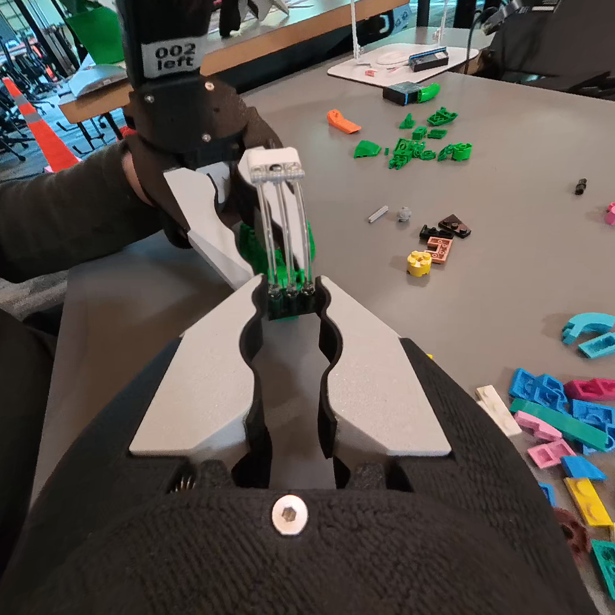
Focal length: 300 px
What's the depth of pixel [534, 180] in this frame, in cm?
27 cm
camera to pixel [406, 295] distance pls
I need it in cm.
21 cm
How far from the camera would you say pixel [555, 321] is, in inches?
7 in
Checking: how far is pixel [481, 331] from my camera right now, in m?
0.19 m
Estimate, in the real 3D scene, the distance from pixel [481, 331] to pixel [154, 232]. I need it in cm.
30 cm
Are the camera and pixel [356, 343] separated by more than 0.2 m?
No
